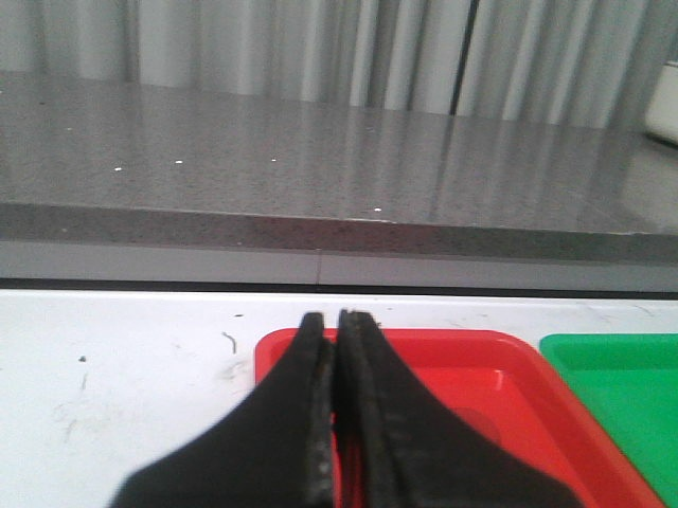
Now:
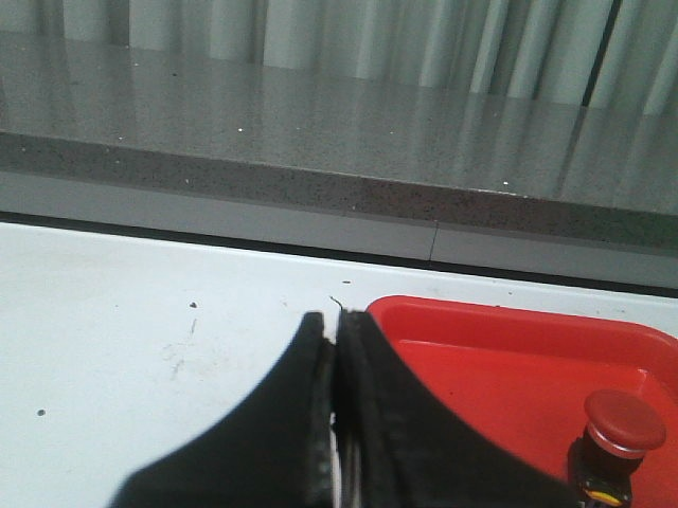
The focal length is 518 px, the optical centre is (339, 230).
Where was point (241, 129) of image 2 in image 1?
[118, 168]
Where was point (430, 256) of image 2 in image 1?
[317, 280]
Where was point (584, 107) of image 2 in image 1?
[452, 116]
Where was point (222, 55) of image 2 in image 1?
[94, 74]
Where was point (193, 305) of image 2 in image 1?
[82, 359]
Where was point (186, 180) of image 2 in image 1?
[63, 229]
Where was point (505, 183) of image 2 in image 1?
[379, 209]
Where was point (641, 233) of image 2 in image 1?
[494, 245]
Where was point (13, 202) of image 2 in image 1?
out of view
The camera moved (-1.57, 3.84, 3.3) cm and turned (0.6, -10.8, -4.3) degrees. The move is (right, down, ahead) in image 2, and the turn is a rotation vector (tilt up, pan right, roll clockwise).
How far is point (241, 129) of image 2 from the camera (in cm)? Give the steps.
Match in image 1: (118, 168)
Lens distortion: small
Without the rotation = (118, 168) rotated by (-0.6, 10.8, 4.3) degrees = (231, 165)
Parallax in y = 165 - 129 = 36 px
Pixels from centre = 165 - 230 = -65 px
Depth = (focal length * move down - pixels from centre * move ahead) / parallax = (518 * 3.84 - (-65) * 3.3) / 36 = (1989.12 - (-214.5)) / 36 = 2203.62 / 36 = 61.2 cm
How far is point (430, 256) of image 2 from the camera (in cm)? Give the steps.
Match in image 1: (317, 280)
Lens distortion: small
Without the rotation = (317, 280) rotated by (-0.6, 10.8, 4.3) degrees = (411, 288)
Parallax in y = 288 - 256 = 32 px
Pixels from centre = 288 - 230 = 58 px
Depth = (focal length * move down - pixels from centre * move ahead) / parallax = (518 * 3.84 - 58 * 3.3) / 32 = (1989.12 - 191.4) / 32 = 1797.72 / 32 = 56.2 cm
